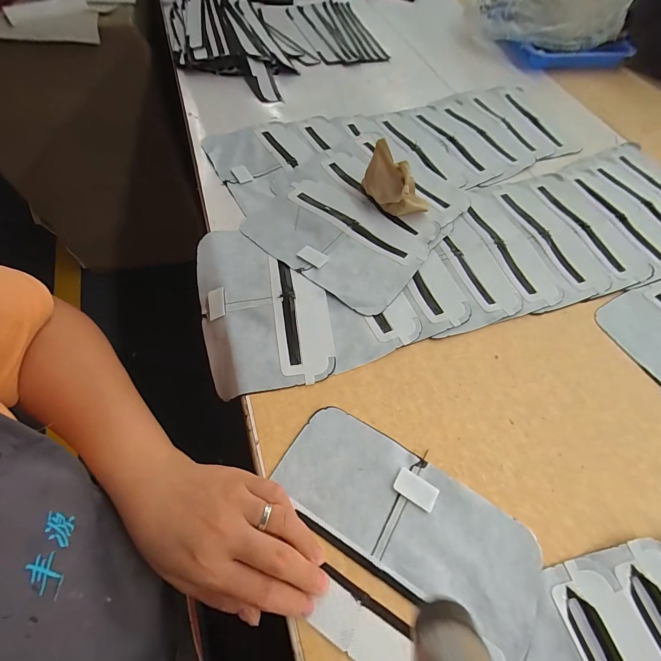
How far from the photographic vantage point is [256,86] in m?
0.51

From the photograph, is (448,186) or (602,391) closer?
(602,391)

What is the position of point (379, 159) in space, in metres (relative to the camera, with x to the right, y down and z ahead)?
(0.056, -0.194, 0.375)

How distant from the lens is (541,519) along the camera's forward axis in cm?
25.5

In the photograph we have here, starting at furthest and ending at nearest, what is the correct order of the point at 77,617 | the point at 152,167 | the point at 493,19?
the point at 152,167 > the point at 493,19 > the point at 77,617

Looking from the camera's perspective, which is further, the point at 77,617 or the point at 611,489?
the point at 611,489

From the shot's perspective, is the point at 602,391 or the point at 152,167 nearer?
the point at 602,391

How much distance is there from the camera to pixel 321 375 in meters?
0.30

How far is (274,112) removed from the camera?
522 millimetres

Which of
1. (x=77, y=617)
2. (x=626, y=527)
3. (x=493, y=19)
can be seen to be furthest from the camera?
(x=493, y=19)

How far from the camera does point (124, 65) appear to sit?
0.72 m

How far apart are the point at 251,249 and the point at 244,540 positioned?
10.74 inches

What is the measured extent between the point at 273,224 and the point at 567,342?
33.8cm

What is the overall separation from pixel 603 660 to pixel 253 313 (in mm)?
358

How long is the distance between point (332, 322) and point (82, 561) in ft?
0.80

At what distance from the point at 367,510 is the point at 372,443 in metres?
0.05

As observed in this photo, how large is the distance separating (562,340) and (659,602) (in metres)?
0.21

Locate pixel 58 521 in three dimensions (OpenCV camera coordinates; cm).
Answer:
(-14.7, 10.4, 18.0)

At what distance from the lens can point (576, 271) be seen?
382 mm

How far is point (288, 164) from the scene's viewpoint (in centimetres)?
43.2

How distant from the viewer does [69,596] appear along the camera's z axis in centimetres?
16.7

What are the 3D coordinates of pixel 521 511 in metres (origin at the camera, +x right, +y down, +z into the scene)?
(0.148, 0.141, 0.258)

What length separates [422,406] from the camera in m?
0.29
